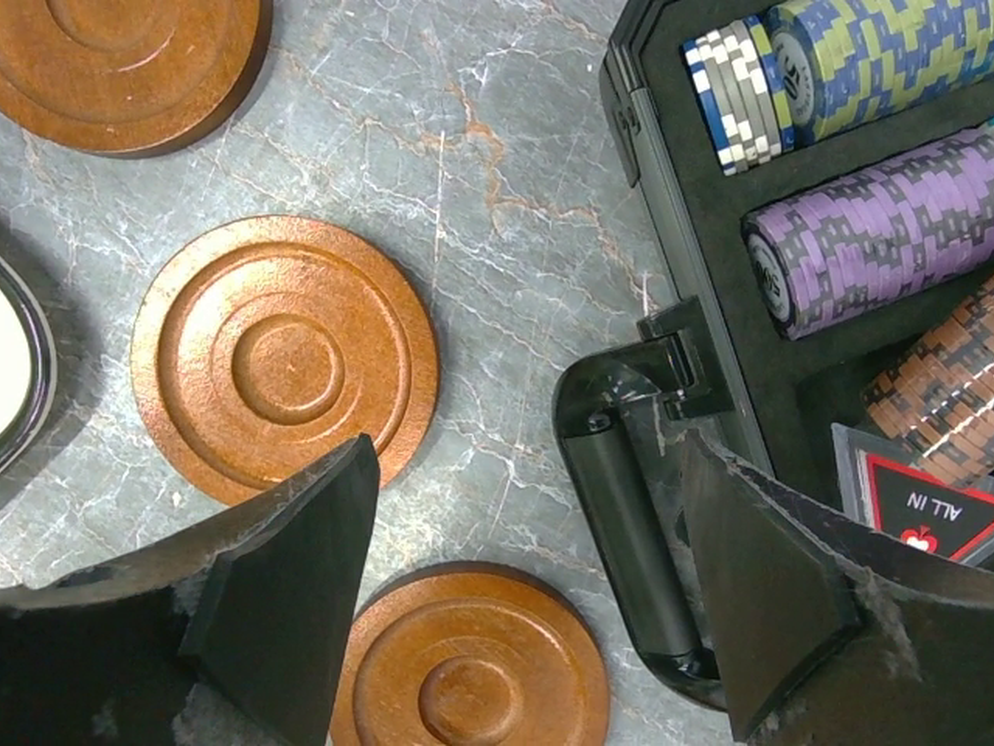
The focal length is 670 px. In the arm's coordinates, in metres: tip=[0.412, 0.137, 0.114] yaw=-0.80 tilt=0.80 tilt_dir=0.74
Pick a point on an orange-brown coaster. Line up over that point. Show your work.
Orange-brown coaster: pixel (284, 350)
Where the gripper would land: (521, 394)
Gap right in the picture ~ -0.086 m
Gap up in the picture ~ 0.016 m
Picture right, in the arm's axes = (cos(yaw), sin(yaw)) = (cos(-0.80), sin(-0.80)) = (0.697, -0.717)
Picture up, in the arm's axes = (-sin(yaw), cos(yaw)) = (0.717, 0.697)
Move = gap right * picture right + gap up * picture up = -0.086 * (0.697, -0.717) + 0.016 * (0.717, 0.697) = (-0.048, 0.073) m
Target = tip + move = (0.412, 0.137) + (-0.048, 0.073) = (0.364, 0.210) m
Length of the move = sqrt((-0.048)**2 + 0.073**2) = 0.087 m
Lined up already (within 0.02 m)? 0.087 >= 0.02, so no
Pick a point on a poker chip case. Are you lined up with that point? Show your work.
Poker chip case: pixel (746, 379)
Where the gripper would land: (521, 394)
Gap right in the picture ~ 0.067 m
Gap up in the picture ~ 0.010 m
Picture right, in the arm's axes = (cos(yaw), sin(yaw)) = (cos(-0.80), sin(-0.80)) = (0.697, -0.717)
Picture up, in the arm's axes = (-sin(yaw), cos(yaw)) = (0.717, 0.697)
Move = gap right * picture right + gap up * picture up = 0.067 * (0.697, -0.717) + 0.010 * (0.717, 0.697) = (0.054, -0.041) m
Target = tip + move = (0.412, 0.137) + (0.054, -0.041) = (0.466, 0.096) m
Length of the move = sqrt(0.054**2 + (-0.041)**2) = 0.068 m
Lined up (within 0.02 m)? 0.068 >= 0.02, so no
